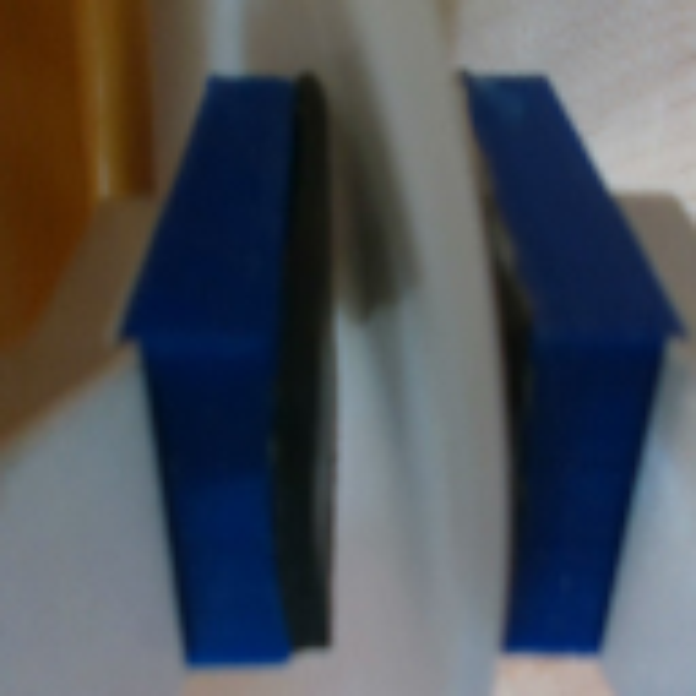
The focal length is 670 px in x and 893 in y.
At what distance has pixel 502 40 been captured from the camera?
23.6 centimetres
